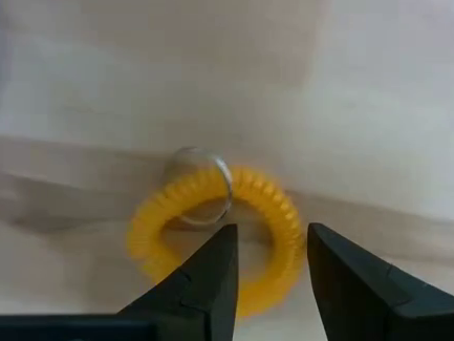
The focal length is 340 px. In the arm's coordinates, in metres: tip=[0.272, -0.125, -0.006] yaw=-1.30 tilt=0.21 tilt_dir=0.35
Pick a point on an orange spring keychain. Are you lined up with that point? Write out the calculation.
Orange spring keychain: at (188, 199)
Spot straight below the gripper: (279, 239)
Gap right in the image: about -0.029 m
Gap up in the image: about 0.013 m
Image right, in the arm's axes = (cos(yaw), sin(yaw)) = (cos(-1.30), sin(-1.30)) = (0.267, -0.964)
Image up, in the arm's axes = (-sin(yaw), cos(yaw)) = (0.964, 0.267)
Move = gap right * image right + gap up * image up = -0.029 * (0.267, -0.964) + 0.013 * (0.964, 0.267) = (0.005, 0.031) m
Target = tip + move = (0.272, -0.125) + (0.005, 0.031) = (0.277, -0.094) m
Length of the move = sqrt(0.005^2 + 0.031^2) = 0.031 m
Lined up (within 0.02 m)? 0.031 >= 0.02, so no
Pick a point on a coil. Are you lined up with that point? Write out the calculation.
Coil: at (268, 282)
Spot straight below the gripper: (279, 239)
Gap right in the image: about -0.003 m
Gap up in the image: about -0.015 m
Image right, in the arm's axes = (cos(yaw), sin(yaw)) = (cos(-1.30), sin(-1.30)) = (0.267, -0.964)
Image up, in the arm's axes = (-sin(yaw), cos(yaw)) = (0.964, 0.267)
Move = gap right * image right + gap up * image up = -0.003 * (0.267, -0.964) + (-0.015) * (0.964, 0.267) = (-0.015, -0.001) m
Target = tip + move = (0.272, -0.125) + (-0.015, -0.001) = (0.257, -0.126) m
Length of the move = sqrt((-0.015)^2 + (-0.001)^2) = 0.015 m
Lined up (within 0.02 m)? 0.015 < 0.02, so yes
